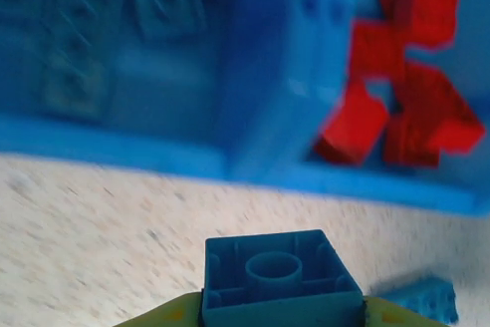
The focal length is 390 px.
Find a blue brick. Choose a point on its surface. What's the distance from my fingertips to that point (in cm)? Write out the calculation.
Where the fingertips would meet: at (283, 319), depth ≈ 9.3 cm
Blue brick: at (283, 299), depth ≈ 7.9 cm
Forward = object depth - fingertip depth = 7.9 - 9.3 = -1.4 cm
Right of the fingertips ≈ 0.0 cm
Down from the fingertips ≈ -0.9 cm
Straight-line distance = √(forward² + right² + down²) = √((-1.4)² + 0.0² + (-0.9)²) = 1.7 cm
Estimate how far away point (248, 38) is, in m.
0.178
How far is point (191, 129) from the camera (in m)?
0.225
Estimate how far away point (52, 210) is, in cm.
20.3
